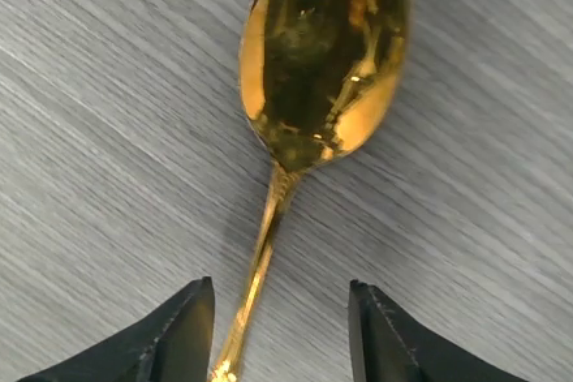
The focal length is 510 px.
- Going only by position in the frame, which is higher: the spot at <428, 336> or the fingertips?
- The fingertips.
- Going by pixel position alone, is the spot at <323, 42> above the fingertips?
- Yes.
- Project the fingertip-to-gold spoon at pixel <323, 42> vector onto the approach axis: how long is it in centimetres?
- 2.8 cm.
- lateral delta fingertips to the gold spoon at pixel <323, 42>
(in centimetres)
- 1.0 cm right.
